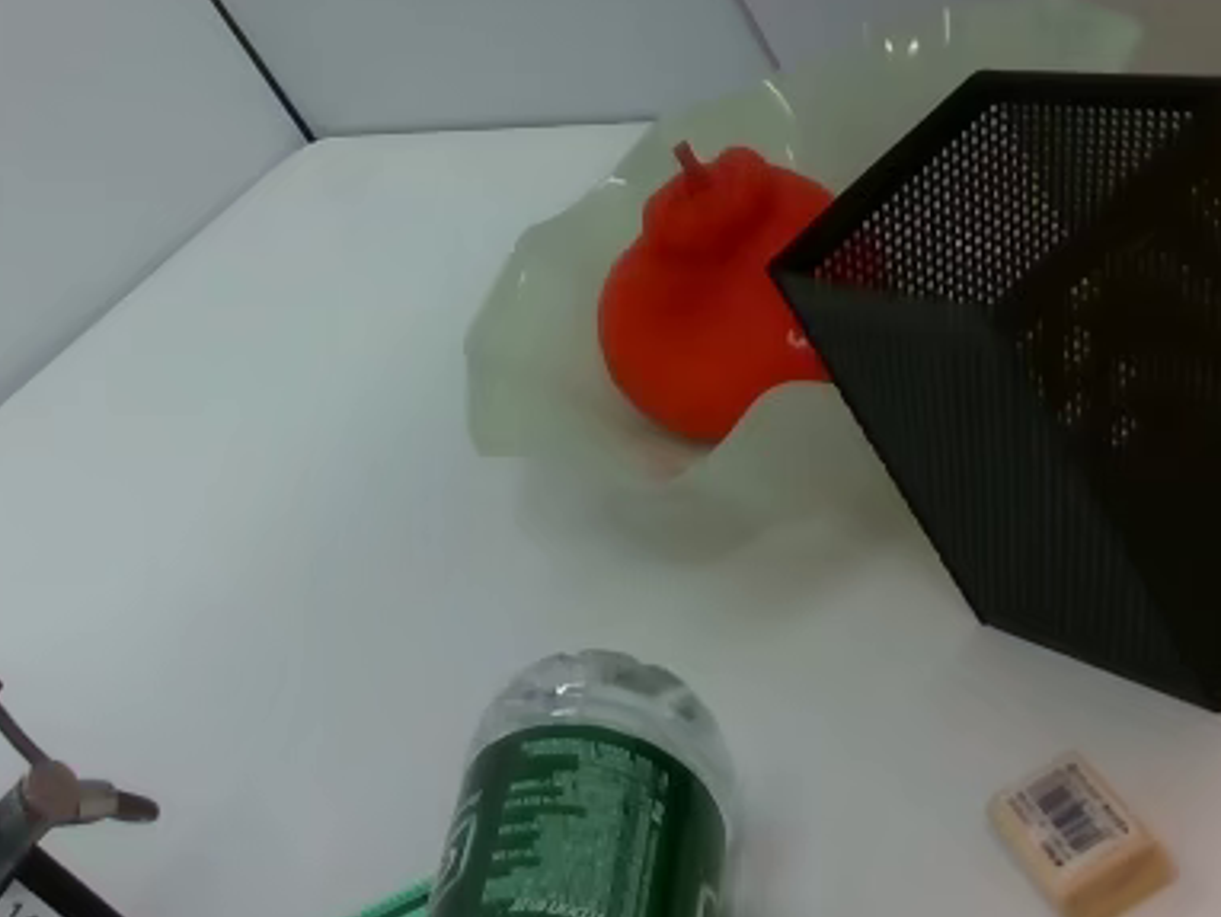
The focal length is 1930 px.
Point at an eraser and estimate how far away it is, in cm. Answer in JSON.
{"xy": [1069, 829], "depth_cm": 38.1}
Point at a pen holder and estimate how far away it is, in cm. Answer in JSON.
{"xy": [1069, 311], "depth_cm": 36.6}
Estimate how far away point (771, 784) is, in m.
0.454
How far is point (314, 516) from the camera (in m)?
0.701
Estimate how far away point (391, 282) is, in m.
0.842
